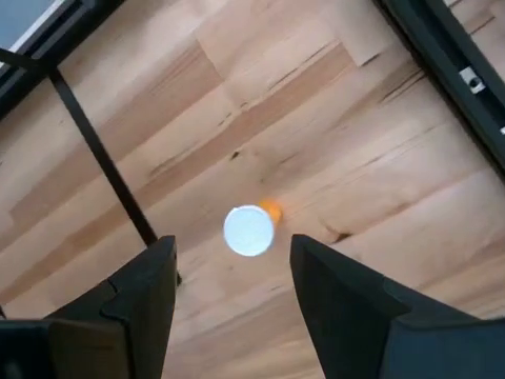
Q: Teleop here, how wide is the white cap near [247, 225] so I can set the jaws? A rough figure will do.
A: My estimate is 3 centimetres.
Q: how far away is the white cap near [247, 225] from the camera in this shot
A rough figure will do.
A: 18 centimetres, roughly.
